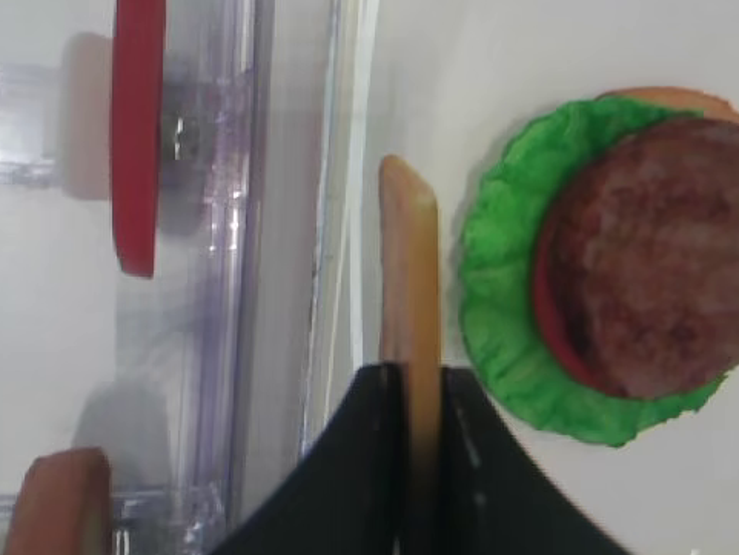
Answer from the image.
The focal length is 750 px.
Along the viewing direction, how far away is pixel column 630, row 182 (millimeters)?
Around 224 mm
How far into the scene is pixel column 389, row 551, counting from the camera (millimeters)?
Around 102 mm
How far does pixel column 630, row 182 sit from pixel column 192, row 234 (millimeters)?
Around 137 mm
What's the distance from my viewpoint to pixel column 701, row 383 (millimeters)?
Around 247 mm
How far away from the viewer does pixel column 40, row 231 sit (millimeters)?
Around 230 mm
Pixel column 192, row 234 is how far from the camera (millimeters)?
Around 240 mm
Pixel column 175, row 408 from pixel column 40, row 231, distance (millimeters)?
Around 68 mm
